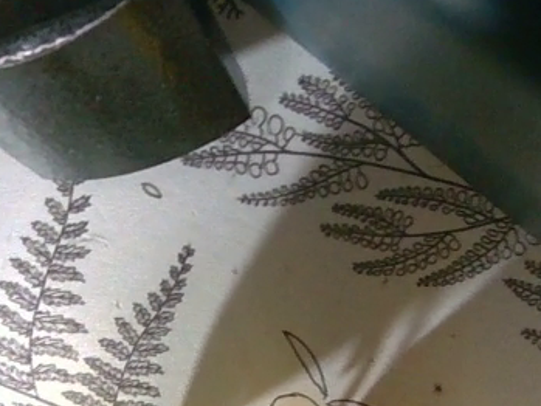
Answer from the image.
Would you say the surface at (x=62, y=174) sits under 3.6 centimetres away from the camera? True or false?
False.
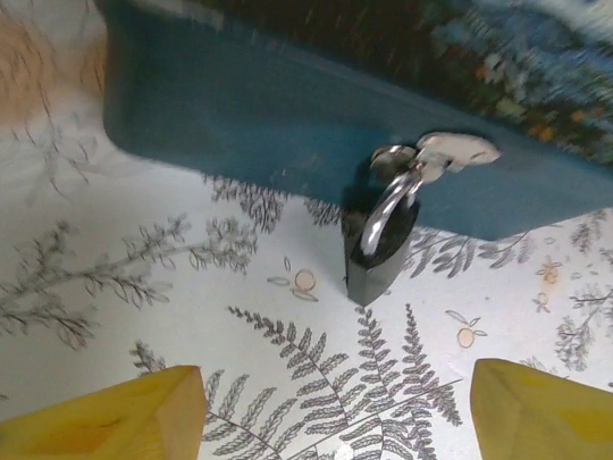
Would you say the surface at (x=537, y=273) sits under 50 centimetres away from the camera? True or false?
True.
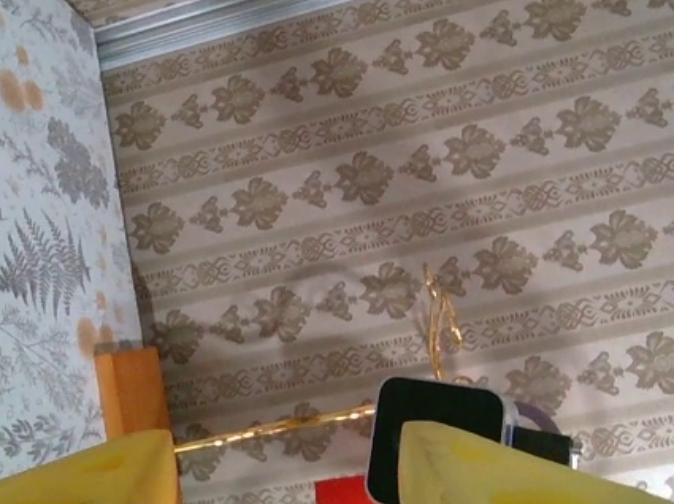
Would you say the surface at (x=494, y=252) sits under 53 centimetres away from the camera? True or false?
False.
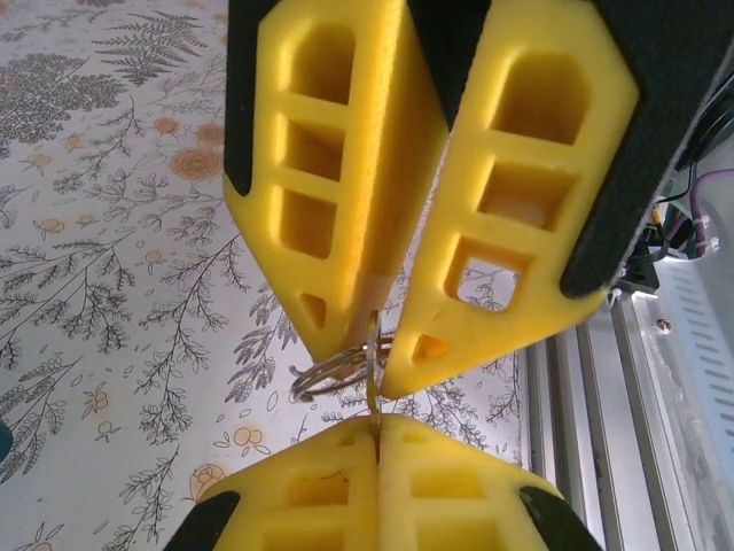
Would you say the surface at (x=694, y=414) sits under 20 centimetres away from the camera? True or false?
False.
